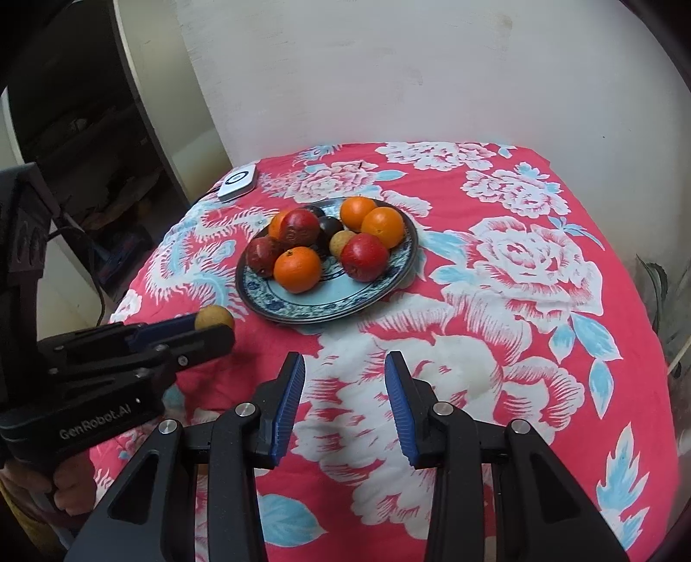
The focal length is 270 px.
**Question:** the red fruit seen at 363,256 how wide
(A) 10.4 centimetres
(B) 3.0 centimetres
(C) 1.6 centimetres
(D) 5.6 centimetres
**Answer:** B

**Question:** Which would the camera see as farther away: the small yellow fruit seen at 212,314 or the blue patterned plate seen at 337,295?
(A) the blue patterned plate
(B) the small yellow fruit
**Answer:** A

